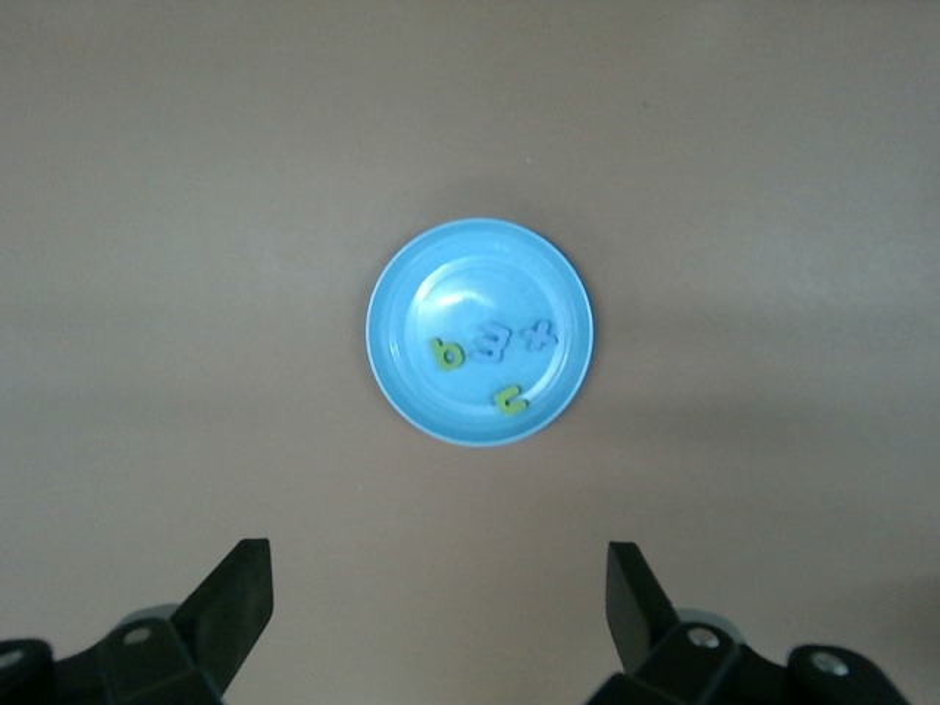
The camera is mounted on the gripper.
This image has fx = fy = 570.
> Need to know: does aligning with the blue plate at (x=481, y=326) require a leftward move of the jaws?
nope
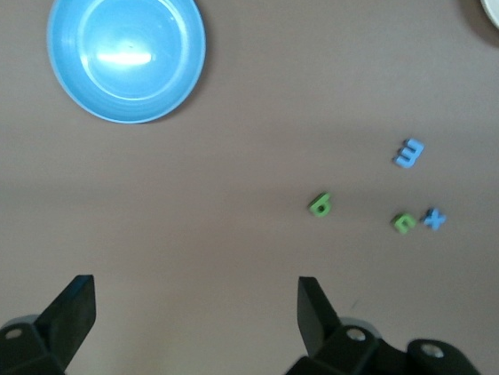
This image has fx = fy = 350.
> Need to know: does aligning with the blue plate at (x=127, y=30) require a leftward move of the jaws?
yep
